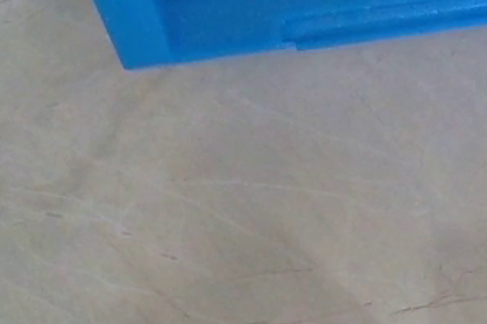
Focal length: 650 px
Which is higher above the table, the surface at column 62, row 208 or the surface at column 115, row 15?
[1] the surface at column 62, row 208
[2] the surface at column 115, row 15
[2]

